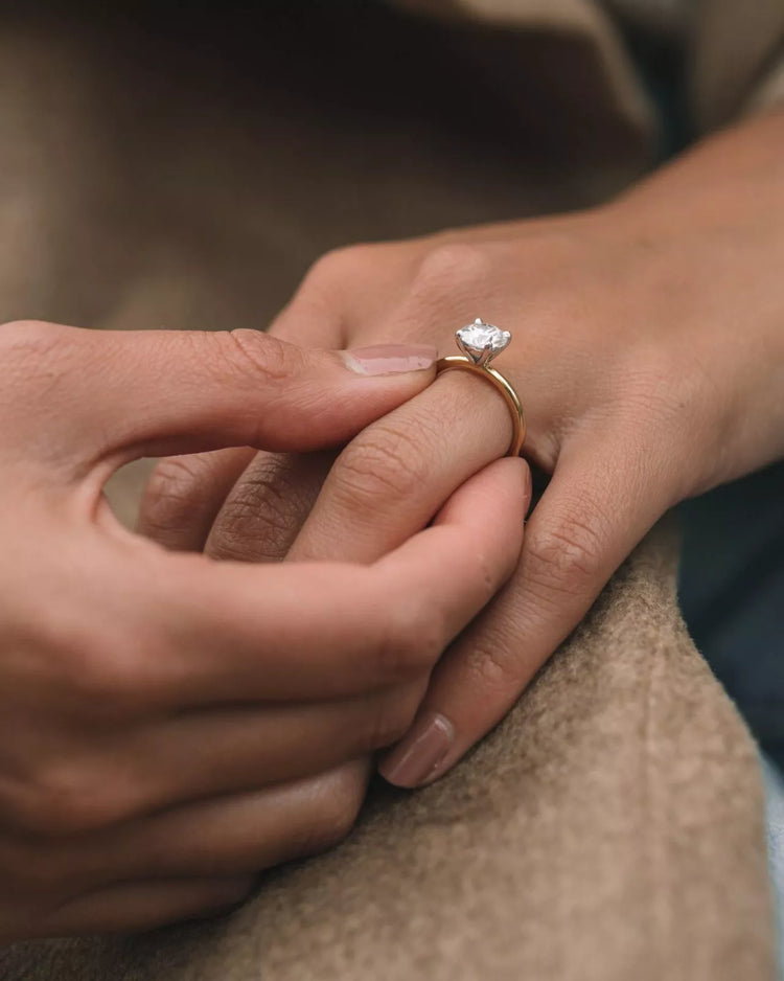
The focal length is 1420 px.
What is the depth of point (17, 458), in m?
0.186
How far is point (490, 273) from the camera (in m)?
0.235
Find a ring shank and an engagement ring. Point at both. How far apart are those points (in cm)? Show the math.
Ring shank: pixel (499, 387), depth: about 21.7 cm
Engagement ring: pixel (479, 364), depth: about 21.7 cm
Difference in the image plane: about 0.5 cm
Depth difference = 21.7 - 21.7 = 0.0 cm
Distance = sqrt(difference in the image plane^2 + depth difference^2) = sqrt(0.5^2 + 0.0^2) = 0.5 cm
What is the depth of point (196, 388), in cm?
19.5
